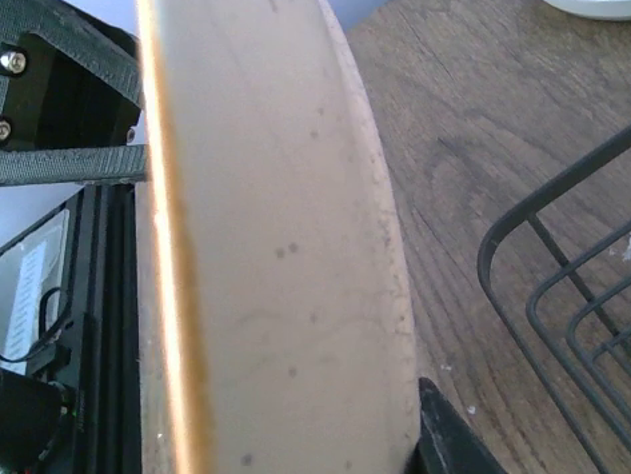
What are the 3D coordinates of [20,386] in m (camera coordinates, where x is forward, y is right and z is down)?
(0.372, -0.203, 0.103)

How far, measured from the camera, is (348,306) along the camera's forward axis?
7.3cm

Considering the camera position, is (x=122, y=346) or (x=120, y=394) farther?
(x=122, y=346)

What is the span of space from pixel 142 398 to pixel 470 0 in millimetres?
410

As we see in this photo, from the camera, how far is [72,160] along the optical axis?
0.164 meters

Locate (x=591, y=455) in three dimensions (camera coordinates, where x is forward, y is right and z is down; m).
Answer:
(0.214, 0.116, 0.092)

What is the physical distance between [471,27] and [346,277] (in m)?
0.394

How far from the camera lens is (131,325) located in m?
0.445

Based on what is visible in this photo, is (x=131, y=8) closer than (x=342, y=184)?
No

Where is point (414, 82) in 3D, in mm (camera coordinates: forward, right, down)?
(409, 79, -124)

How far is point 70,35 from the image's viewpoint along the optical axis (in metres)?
0.157

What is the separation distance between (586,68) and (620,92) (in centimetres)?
3.3

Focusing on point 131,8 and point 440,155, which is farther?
point 131,8

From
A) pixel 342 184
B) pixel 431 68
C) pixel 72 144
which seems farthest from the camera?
pixel 431 68

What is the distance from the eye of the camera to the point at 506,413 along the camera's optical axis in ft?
0.811

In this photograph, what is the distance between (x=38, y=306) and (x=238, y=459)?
0.551 metres

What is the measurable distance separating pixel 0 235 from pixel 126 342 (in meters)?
0.332

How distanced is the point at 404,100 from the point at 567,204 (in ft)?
0.542

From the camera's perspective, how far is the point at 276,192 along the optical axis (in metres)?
0.063

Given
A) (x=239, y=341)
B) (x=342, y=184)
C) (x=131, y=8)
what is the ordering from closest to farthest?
1. (x=239, y=341)
2. (x=342, y=184)
3. (x=131, y=8)

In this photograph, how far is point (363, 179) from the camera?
0.084 m

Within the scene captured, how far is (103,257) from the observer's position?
1.697 feet

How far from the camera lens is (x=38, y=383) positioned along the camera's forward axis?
0.384 metres
